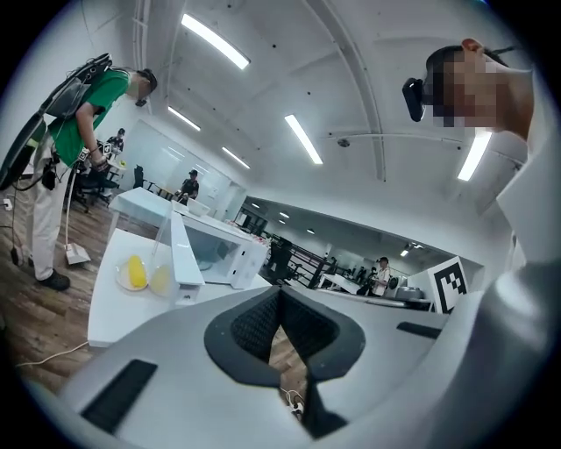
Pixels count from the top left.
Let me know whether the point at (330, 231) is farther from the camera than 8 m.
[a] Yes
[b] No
[b] No
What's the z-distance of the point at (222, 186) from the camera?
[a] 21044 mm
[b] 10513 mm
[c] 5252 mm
[c] 5252 mm
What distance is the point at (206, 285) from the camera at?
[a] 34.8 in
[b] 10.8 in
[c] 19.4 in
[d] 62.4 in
[c] 19.4 in
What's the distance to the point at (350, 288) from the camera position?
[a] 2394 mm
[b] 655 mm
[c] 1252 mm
[a] 2394 mm
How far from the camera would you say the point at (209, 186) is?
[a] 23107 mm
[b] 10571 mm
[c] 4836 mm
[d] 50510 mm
[c] 4836 mm
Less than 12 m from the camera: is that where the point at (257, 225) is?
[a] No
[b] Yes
[b] Yes
